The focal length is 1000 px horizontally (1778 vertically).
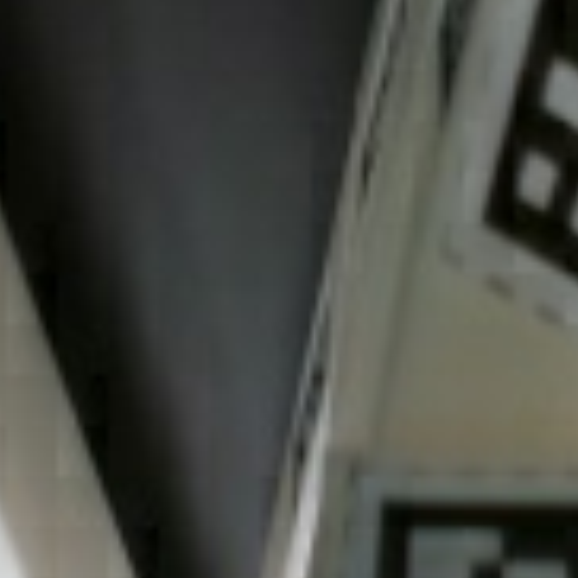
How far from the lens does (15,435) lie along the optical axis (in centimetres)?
19.5

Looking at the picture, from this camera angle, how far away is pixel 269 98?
19.1 centimetres

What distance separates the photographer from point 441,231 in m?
0.087

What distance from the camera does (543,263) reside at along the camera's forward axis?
86 millimetres

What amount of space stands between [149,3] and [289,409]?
0.178ft

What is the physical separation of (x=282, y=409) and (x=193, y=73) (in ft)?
0.144

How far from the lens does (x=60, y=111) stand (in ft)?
0.647

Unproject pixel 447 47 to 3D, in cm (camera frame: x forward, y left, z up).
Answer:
(8.9, -1.4, 1.2)

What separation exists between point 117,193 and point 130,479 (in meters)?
0.037

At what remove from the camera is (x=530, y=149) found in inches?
3.29

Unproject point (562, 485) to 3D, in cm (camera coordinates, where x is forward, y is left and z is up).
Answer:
(8.0, -2.2, -0.9)

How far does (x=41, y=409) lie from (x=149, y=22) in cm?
4.9

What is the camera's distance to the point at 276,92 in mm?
191

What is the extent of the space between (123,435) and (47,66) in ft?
0.152

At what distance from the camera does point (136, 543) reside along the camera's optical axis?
0.729ft

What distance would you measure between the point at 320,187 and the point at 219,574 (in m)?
0.058

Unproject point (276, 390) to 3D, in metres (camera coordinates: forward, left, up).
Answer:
(0.208, 0.003, -0.012)

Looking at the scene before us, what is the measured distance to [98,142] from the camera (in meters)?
0.198

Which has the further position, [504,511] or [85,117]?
[85,117]
